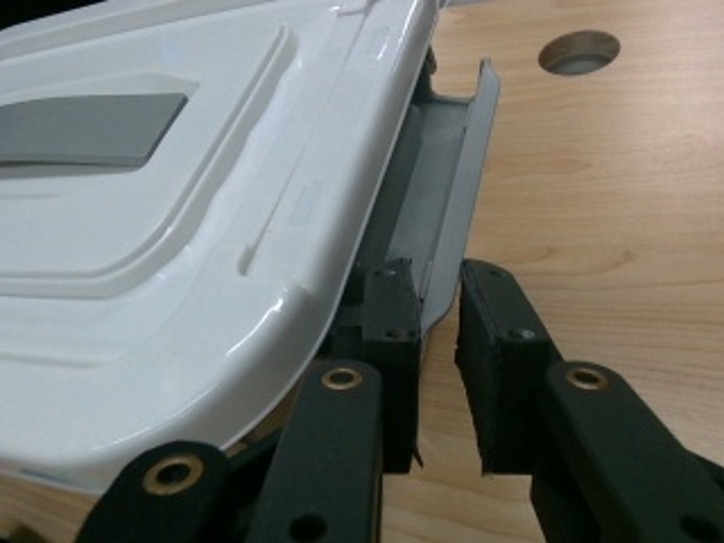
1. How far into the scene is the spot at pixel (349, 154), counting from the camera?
~4.2 inches
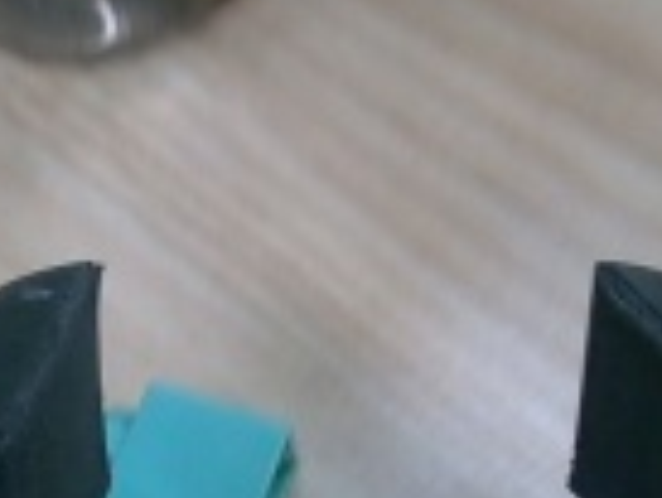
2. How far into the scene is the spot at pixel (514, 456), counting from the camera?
~5.5 inches
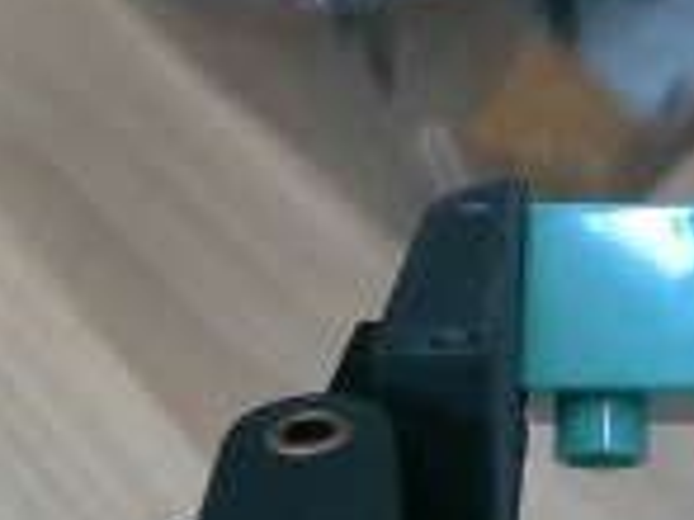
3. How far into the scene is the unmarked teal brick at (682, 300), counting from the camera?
~3.4 inches
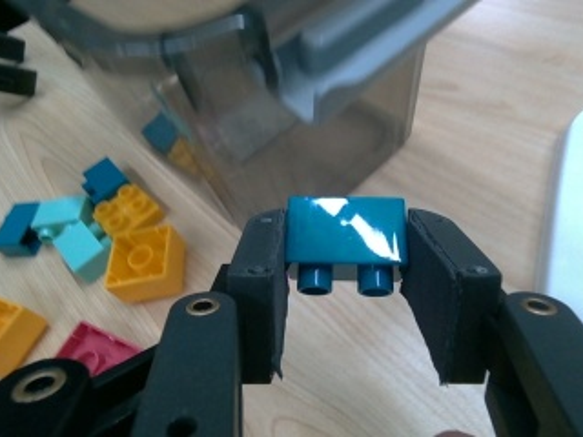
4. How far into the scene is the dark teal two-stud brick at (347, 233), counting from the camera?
~3.7 inches
